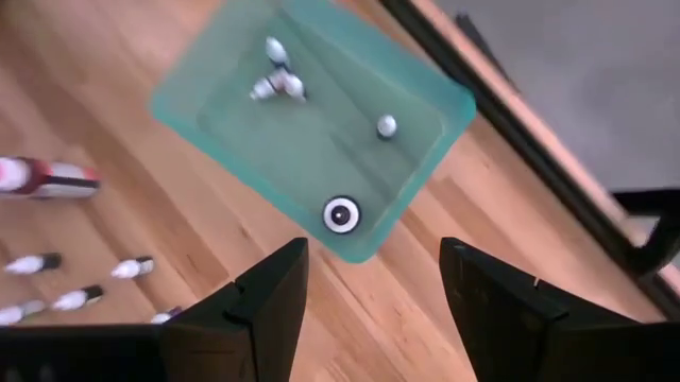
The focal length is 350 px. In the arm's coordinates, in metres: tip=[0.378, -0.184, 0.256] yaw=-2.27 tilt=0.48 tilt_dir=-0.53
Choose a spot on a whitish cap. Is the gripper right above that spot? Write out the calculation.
Whitish cap: at (15, 171)
Spot straight below the gripper: (374, 238)
Offset right in the image: about -0.308 m
Offset up in the image: about 0.057 m
Image right, in the arm's axes = (cos(yaw), sin(yaw)) = (cos(-2.27), sin(-2.27)) = (-0.644, -0.765)
Image up, in the arm's axes = (-sin(yaw), cos(yaw)) = (0.765, -0.644)
Move = offset right * image right + offset up * image up = -0.308 * (-0.644, -0.765) + 0.057 * (0.765, -0.644) = (0.242, 0.199) m
Target = tip + move = (0.378, -0.184) + (0.242, 0.199) = (0.620, 0.015) m
Distance to move = sqrt(0.242^2 + 0.199^2) = 0.313 m
Lined up (within 0.02 m)? 0.313 >= 0.02, so no
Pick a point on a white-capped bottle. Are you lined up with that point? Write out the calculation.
White-capped bottle: at (86, 296)
Spot straight below the gripper: (374, 238)
Offset right in the image: about -0.296 m
Offset up in the image: about -0.061 m
Image right, in the arm's axes = (cos(yaw), sin(yaw)) = (cos(-2.27), sin(-2.27)) = (-0.644, -0.765)
Image up, in the arm's axes = (-sin(yaw), cos(yaw)) = (0.765, -0.644)
Move = offset right * image right + offset up * image up = -0.296 * (-0.644, -0.765) + (-0.061) * (0.765, -0.644) = (0.144, 0.266) m
Target = tip + move = (0.378, -0.184) + (0.144, 0.266) = (0.522, 0.082) m
Distance to move = sqrt(0.144^2 + 0.266^2) = 0.302 m
Lined up (within 0.02 m)? 0.302 >= 0.02, so no
